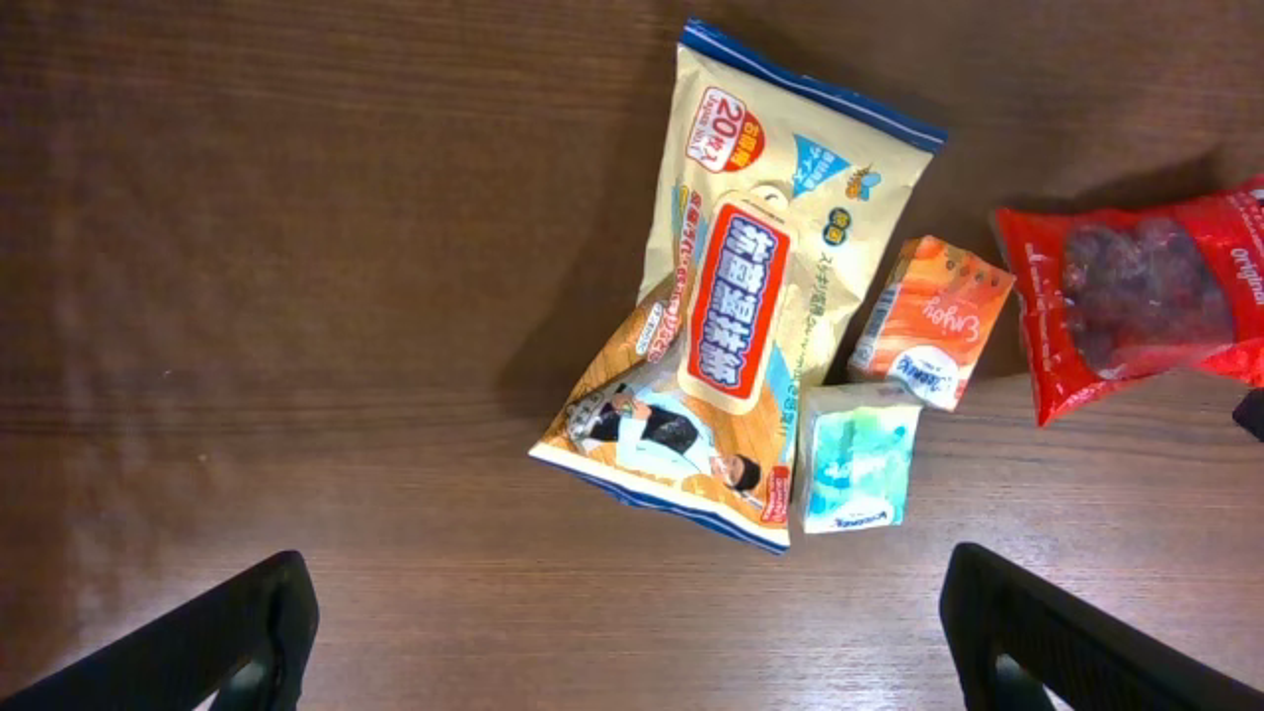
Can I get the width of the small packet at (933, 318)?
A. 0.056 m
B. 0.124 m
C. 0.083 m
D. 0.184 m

A

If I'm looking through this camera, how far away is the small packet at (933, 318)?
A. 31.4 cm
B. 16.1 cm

A

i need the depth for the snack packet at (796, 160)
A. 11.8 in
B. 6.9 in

A

